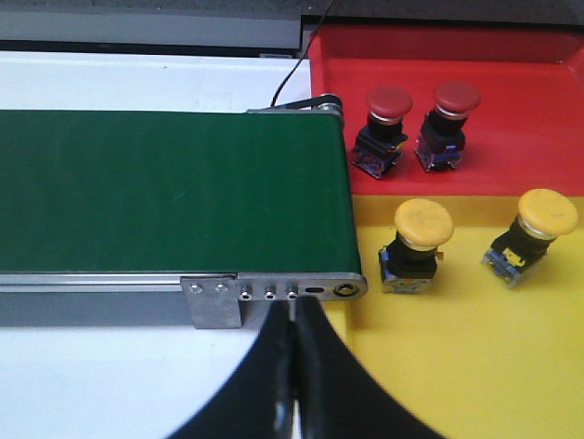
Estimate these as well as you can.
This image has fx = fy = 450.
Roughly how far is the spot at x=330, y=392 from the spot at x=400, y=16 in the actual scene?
The distance is about 49.4 cm.
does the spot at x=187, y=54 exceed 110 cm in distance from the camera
No.
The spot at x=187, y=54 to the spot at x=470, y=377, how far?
I'd say 45.2 cm.
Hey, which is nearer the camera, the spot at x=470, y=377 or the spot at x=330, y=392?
The spot at x=330, y=392 is closer.
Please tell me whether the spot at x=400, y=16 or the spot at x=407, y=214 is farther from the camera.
Farther: the spot at x=400, y=16
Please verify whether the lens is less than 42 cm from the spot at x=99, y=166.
Yes.
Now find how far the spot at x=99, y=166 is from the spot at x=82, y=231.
roughly 5.6 cm
